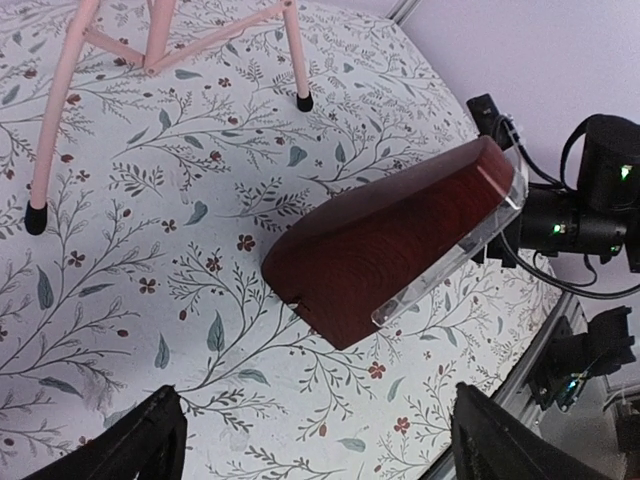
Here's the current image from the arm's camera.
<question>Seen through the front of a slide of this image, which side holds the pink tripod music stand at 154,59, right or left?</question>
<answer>left</answer>
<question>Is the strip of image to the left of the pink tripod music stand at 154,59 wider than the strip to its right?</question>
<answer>no</answer>
